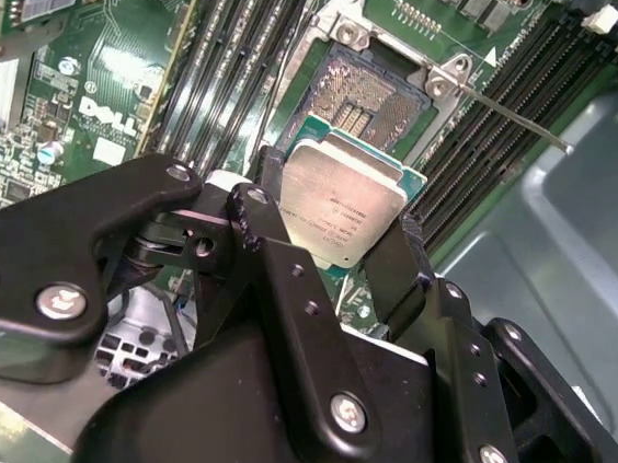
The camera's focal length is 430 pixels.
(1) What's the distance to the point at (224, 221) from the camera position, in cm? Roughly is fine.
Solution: 11 cm.
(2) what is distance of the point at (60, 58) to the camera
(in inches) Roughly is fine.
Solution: 7 in.
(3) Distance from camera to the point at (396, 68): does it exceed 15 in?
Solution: No.
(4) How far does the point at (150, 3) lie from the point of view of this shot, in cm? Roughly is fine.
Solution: 17 cm.
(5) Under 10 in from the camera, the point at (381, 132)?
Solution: Yes.
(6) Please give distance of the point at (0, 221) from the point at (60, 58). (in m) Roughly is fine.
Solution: 0.15 m.
